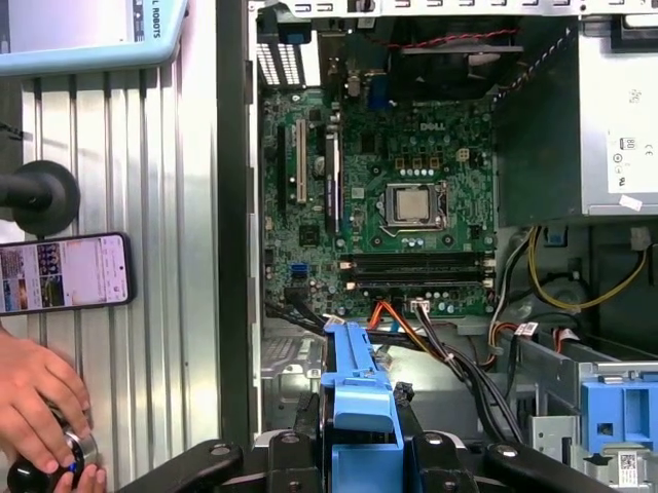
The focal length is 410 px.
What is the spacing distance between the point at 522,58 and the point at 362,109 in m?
0.158

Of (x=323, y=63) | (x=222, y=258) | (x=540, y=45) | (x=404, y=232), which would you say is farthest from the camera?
(x=404, y=232)

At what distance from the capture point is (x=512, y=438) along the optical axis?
0.333 metres

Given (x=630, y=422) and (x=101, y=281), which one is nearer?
(x=630, y=422)

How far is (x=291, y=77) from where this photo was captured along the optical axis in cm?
40.6

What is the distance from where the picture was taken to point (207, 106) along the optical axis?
45.0 centimetres

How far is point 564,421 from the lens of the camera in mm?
284

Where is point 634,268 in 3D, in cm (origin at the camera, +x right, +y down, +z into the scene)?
(27.2, 1.6, 35.8)

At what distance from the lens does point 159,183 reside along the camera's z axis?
0.450m

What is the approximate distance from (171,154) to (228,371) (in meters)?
0.280

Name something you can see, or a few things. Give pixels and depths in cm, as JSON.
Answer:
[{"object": "blue bracket", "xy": [355, 385], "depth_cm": 13.9}]

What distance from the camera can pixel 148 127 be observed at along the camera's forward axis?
17.76 inches

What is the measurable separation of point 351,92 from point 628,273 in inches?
12.20

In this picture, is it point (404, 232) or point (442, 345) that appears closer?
point (442, 345)

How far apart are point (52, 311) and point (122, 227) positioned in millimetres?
118

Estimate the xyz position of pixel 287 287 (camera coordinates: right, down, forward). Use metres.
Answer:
(-0.043, 0.037, 0.422)

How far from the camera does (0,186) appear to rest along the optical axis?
1.252ft

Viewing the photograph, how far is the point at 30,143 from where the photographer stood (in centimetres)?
45.3
